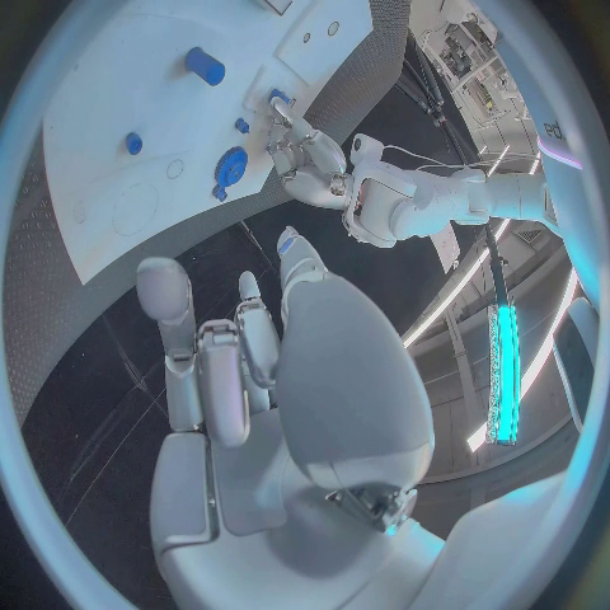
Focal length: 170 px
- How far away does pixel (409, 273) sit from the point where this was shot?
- 1023mm
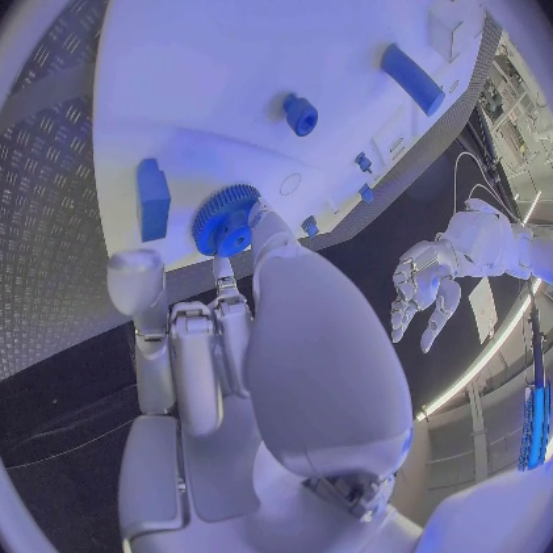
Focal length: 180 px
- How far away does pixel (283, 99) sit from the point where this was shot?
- 76mm
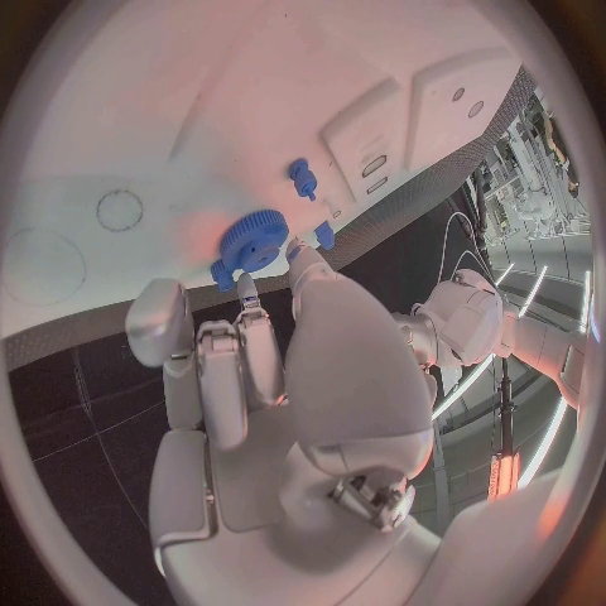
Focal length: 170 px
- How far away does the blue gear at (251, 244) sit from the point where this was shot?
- 125mm
